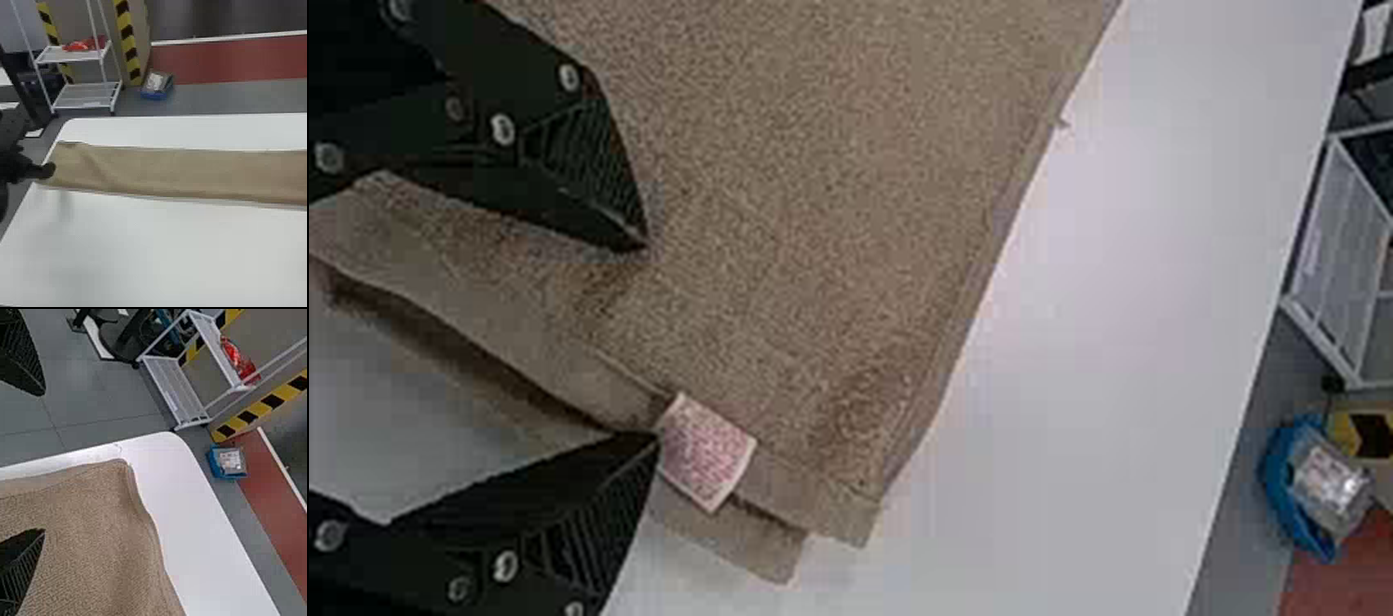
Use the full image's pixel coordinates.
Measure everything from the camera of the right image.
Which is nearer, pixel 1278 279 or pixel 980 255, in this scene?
pixel 980 255

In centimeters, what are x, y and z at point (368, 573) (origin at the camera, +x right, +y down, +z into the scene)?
(-7.1, 3.9, 11.3)

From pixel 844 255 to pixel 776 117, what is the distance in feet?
0.149

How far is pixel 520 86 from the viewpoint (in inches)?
6.02

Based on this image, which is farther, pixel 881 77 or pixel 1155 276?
pixel 1155 276

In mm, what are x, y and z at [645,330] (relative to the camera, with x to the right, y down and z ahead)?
(-53, 6, 199)

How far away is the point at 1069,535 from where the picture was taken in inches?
10.73

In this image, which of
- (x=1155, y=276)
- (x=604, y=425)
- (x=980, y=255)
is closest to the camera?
(x=604, y=425)

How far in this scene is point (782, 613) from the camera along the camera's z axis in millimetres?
213

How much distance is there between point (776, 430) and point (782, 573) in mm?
40

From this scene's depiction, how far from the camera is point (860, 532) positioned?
8.48 inches

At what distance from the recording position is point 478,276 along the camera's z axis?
18.3 cm

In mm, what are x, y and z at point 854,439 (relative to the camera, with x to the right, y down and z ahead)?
(1, 39, 221)

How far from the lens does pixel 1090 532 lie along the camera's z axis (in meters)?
0.278

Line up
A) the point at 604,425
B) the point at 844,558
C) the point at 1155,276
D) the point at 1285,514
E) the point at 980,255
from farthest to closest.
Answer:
1. the point at 1285,514
2. the point at 1155,276
3. the point at 980,255
4. the point at 844,558
5. the point at 604,425

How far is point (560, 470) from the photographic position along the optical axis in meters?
0.168

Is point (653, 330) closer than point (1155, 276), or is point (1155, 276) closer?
point (653, 330)

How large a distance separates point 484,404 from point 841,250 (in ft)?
0.345

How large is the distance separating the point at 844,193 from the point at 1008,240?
0.238 ft

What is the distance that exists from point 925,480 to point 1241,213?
22.5 centimetres

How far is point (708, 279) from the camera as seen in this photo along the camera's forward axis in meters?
0.209

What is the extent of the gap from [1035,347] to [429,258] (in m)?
0.194

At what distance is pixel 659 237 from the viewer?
0.673 ft
